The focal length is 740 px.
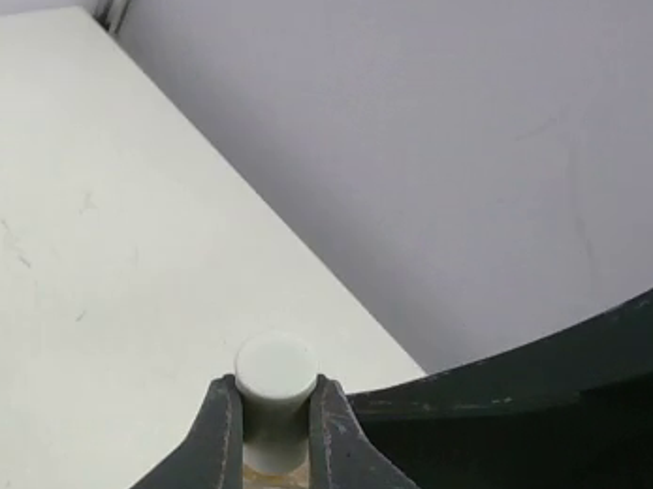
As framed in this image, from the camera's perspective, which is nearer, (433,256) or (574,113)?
(574,113)

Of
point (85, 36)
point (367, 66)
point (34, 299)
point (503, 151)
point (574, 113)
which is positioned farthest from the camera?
point (85, 36)

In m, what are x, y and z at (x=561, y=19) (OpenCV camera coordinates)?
(0.201, -0.191, 0.658)

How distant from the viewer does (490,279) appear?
775 millimetres

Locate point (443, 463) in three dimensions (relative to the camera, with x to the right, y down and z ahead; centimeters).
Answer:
(2.7, 5.0, 16.7)

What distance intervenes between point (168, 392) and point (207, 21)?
0.452 meters

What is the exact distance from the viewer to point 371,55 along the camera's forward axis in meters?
0.764

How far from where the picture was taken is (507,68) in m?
0.697

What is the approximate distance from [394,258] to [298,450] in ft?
2.262

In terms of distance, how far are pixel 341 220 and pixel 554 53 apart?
29.2cm

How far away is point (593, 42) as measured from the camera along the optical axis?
650 millimetres

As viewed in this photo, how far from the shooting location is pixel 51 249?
64.0cm

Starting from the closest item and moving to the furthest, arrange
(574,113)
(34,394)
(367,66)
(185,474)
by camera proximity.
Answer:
(185,474), (34,394), (574,113), (367,66)

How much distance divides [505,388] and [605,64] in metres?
0.561

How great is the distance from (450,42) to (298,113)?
194mm

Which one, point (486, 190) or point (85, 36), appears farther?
point (85, 36)

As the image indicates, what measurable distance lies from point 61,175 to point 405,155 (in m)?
0.345

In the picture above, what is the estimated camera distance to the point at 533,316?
763 mm

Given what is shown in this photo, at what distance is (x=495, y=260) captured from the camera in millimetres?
766

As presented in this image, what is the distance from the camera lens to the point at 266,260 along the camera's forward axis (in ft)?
2.533

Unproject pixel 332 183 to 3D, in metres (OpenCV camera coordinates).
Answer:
(0.006, -0.067, 0.839)

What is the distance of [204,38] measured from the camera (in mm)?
869

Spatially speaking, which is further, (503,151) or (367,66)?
(367,66)
